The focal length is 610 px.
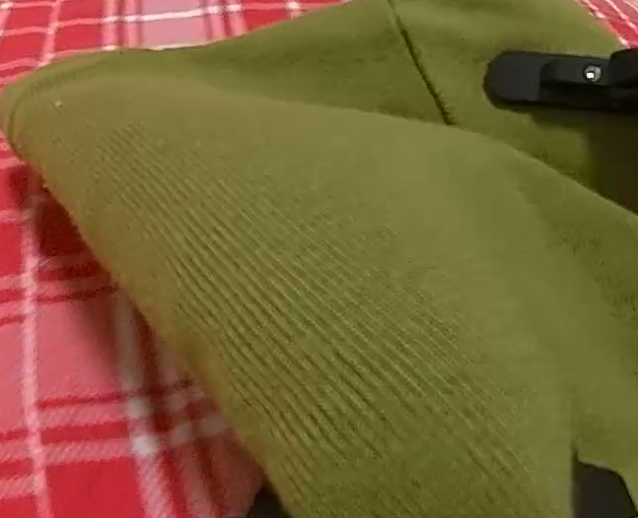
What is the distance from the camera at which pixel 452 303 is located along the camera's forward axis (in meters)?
0.093

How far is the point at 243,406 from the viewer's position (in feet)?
0.310

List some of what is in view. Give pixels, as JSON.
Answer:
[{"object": "small olive-green knitted garment", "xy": [420, 265]}]

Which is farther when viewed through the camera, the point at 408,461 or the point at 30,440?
the point at 30,440

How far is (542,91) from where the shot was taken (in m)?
0.174

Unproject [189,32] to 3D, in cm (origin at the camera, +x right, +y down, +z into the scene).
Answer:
(-8.5, -13.9, 35.2)

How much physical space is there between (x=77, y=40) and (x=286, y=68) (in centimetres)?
20.6

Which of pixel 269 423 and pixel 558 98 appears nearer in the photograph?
pixel 269 423

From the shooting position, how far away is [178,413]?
0.628 feet

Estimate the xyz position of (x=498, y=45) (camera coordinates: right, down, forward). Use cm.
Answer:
(5.8, -7.2, 18.7)

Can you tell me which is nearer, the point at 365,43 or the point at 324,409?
the point at 324,409

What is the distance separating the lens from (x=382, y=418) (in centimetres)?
8.3

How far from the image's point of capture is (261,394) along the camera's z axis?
3.63 inches

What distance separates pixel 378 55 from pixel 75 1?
28.1 cm

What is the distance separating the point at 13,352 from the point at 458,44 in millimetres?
188

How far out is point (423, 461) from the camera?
0.079 meters

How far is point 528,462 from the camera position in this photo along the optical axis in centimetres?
7.7
